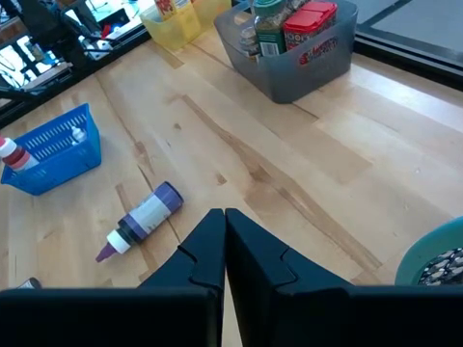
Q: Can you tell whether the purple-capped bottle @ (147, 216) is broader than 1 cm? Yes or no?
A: yes
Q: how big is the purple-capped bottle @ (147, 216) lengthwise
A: Around 12.1 cm long.
